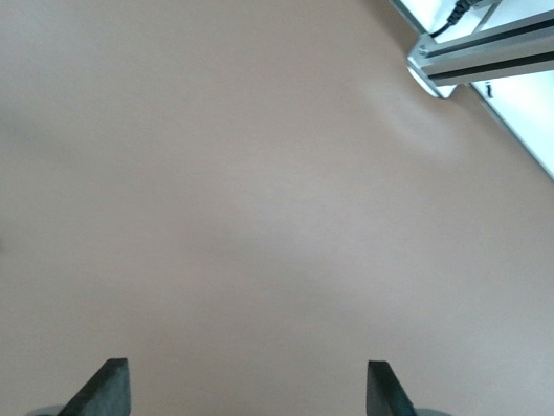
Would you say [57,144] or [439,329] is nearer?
[57,144]

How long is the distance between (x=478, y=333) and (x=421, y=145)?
0.32 meters

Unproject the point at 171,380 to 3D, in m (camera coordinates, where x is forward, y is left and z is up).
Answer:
(0.502, 0.135, -0.220)

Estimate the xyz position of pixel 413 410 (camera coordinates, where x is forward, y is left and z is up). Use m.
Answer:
(0.114, -0.039, -0.058)

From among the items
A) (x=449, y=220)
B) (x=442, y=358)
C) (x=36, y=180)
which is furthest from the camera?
(x=442, y=358)

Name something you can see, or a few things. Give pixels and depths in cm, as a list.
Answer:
- metal frame rail (512,42): 38.9 cm

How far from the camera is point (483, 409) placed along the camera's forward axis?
678 millimetres

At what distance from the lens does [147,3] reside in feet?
1.39

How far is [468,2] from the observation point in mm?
507

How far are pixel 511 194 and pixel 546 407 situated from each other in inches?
16.71

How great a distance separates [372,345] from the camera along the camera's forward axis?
584 millimetres

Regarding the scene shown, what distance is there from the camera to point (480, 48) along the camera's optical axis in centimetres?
43.0

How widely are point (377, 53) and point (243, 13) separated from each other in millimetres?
171

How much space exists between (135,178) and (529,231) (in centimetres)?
57.5

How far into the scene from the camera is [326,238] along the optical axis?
0.53 metres

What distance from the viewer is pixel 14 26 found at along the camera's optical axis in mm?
392

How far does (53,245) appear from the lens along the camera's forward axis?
1.420 feet
